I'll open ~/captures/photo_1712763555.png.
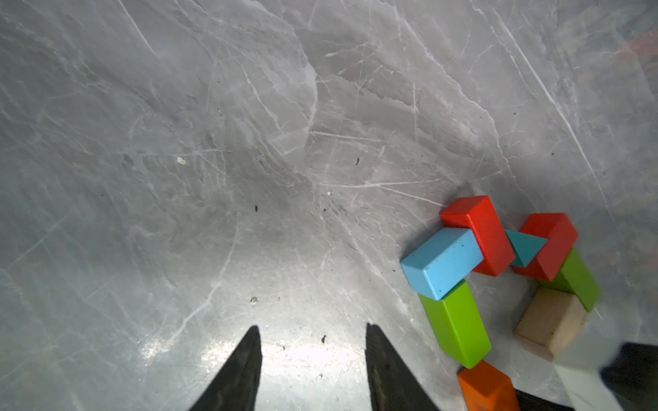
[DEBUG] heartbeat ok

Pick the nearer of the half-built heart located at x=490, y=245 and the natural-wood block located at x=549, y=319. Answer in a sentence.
In this photo, of the half-built heart located at x=490, y=245 and the natural-wood block located at x=549, y=319, the one closer to the camera is the half-built heart.

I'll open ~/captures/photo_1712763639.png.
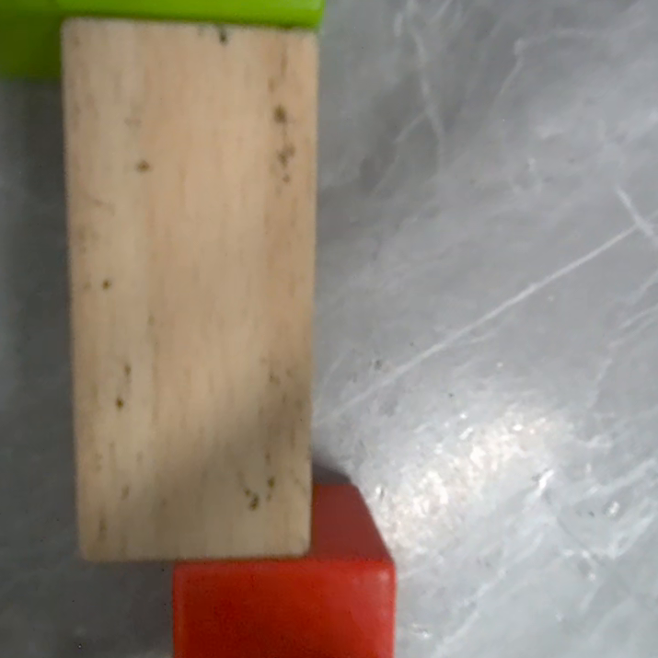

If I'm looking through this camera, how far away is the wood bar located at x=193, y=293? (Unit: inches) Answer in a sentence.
By my estimate, the wood bar located at x=193, y=293 is 2.9 inches from the camera.

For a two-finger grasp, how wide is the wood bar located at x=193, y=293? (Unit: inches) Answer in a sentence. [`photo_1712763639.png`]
The wood bar located at x=193, y=293 measures 1.1 inches across.

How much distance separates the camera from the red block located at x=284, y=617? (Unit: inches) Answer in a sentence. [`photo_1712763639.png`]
The camera is separated from the red block located at x=284, y=617 by 3.1 inches.

